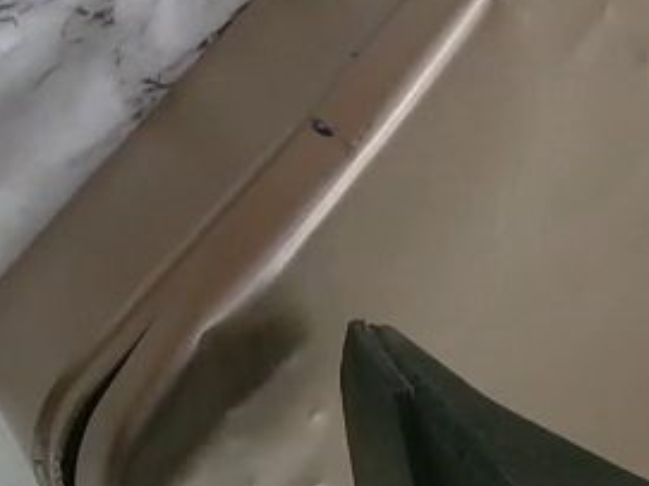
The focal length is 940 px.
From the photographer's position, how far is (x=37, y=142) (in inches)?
7.77

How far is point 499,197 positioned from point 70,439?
0.09 meters

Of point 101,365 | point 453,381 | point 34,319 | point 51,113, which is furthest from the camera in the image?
point 51,113

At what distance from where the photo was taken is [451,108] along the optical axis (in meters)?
0.17

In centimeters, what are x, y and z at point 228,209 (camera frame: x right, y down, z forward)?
(-1.7, -0.6, 16.0)

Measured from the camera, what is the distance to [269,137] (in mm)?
168

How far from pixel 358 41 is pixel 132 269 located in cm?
5.8

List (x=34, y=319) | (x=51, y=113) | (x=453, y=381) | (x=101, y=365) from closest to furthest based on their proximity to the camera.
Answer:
(x=453, y=381), (x=101, y=365), (x=34, y=319), (x=51, y=113)

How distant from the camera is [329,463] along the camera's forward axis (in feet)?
0.56

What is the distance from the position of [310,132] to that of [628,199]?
2.87 inches

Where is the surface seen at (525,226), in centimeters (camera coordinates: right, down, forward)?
(3.7, -0.3, 18.2)

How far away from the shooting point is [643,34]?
0.19 metres

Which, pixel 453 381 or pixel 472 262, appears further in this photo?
pixel 472 262

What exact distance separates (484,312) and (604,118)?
44 millimetres

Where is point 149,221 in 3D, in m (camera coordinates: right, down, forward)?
(-0.033, -0.004, 0.174)

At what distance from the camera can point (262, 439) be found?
0.16 m

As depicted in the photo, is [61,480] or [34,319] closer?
[61,480]

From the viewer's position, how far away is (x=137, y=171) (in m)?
0.19

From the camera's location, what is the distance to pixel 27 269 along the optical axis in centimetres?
19.3

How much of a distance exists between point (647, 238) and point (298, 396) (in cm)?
8.7

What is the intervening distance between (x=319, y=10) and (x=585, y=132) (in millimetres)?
57

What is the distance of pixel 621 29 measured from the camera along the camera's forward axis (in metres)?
0.18
